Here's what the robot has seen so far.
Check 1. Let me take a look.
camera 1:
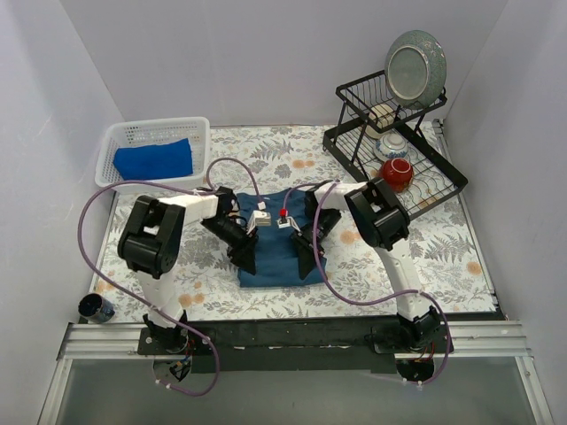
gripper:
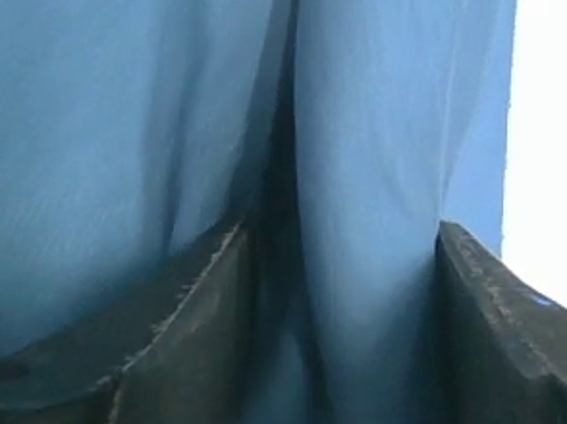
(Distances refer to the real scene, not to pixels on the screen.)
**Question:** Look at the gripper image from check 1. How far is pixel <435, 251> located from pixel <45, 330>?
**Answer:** Roughly 6.6 centimeters.

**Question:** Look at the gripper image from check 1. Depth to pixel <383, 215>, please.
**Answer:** It's about 12.8 centimeters away.

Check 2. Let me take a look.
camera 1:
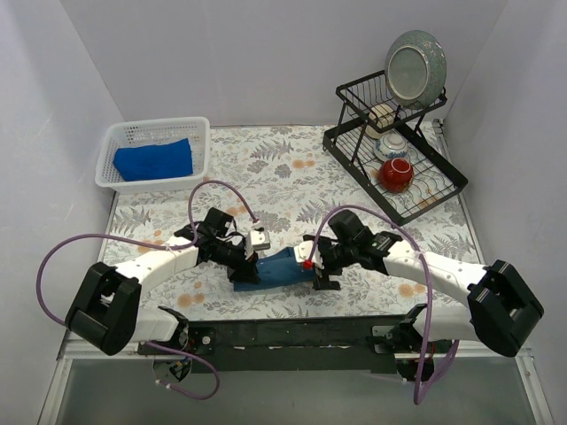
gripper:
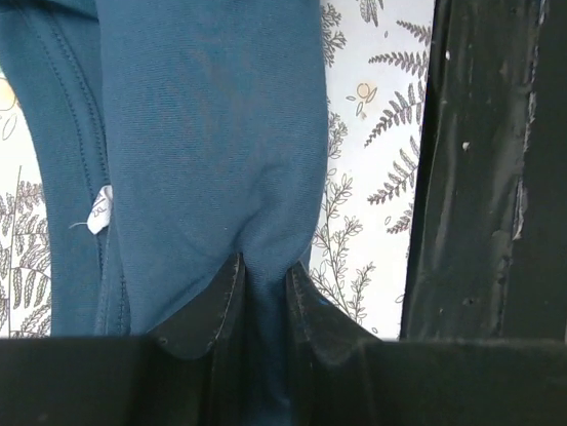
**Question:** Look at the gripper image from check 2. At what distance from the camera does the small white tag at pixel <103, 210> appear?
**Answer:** 16.0 centimeters or so.

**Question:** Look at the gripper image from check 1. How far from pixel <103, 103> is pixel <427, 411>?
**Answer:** 7.6 centimeters or so.

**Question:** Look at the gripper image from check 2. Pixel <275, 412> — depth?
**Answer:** 12.7 centimeters, roughly.

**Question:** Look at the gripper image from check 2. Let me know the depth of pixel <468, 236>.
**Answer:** Pixel <468, 236> sits about 23.4 centimeters away.

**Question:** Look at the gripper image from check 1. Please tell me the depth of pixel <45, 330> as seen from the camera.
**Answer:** Maybe 12.3 centimeters.

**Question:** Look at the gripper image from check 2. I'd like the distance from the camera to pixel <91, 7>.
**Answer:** Pixel <91, 7> sits about 15.0 centimeters away.

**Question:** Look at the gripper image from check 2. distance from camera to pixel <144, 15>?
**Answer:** Depth: 13.1 centimeters.

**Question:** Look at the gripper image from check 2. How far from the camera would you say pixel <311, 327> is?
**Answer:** About 8.3 centimeters from the camera.

